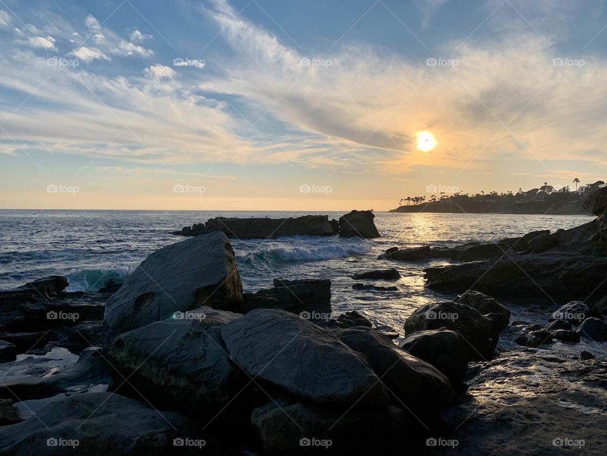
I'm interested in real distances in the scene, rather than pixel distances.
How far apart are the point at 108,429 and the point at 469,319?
22.9ft

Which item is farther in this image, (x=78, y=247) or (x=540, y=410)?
(x=78, y=247)

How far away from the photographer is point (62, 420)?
14.9 feet

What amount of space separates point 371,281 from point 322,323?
408 inches

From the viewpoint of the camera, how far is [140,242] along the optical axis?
45125 mm

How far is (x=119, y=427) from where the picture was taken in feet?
14.3

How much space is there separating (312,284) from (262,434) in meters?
9.27

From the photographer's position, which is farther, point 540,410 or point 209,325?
point 209,325

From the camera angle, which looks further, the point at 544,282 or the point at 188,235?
the point at 188,235

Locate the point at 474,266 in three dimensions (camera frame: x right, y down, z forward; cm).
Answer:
(765, 174, 1744)

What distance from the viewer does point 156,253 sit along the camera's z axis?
955 cm

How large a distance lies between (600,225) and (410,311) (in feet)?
33.1

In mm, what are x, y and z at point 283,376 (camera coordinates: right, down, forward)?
(-237, 1768, 4645)

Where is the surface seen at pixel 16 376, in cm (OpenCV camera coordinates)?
(-546, 282, 741)

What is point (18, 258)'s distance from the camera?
28984 mm

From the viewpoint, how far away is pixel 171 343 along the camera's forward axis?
5805 mm

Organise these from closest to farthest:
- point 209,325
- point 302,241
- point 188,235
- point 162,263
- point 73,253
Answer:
point 209,325 < point 162,263 < point 73,253 < point 302,241 < point 188,235

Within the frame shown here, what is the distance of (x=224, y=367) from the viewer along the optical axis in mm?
5258

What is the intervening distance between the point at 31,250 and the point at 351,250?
28.6 m

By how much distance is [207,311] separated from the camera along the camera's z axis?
701 cm

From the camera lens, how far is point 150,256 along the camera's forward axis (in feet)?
31.2

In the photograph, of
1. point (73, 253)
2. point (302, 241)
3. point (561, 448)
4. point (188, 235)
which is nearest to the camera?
point (561, 448)

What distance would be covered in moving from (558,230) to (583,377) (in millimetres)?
19151
